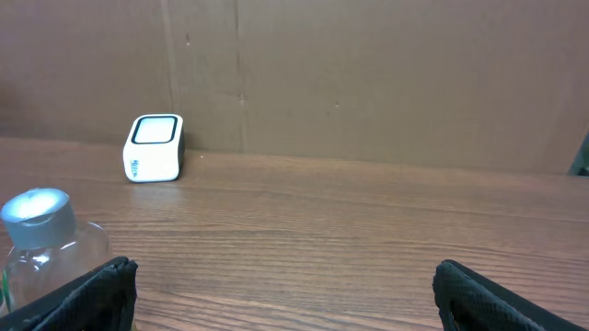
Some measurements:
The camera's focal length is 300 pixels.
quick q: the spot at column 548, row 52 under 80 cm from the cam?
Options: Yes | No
Yes

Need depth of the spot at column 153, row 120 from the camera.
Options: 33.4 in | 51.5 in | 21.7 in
21.7 in

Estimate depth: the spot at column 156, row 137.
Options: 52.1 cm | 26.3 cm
52.1 cm

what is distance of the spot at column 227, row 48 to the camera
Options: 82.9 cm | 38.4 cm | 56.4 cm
56.4 cm

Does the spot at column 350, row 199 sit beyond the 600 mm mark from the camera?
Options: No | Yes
No

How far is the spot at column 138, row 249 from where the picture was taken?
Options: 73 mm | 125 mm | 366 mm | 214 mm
366 mm

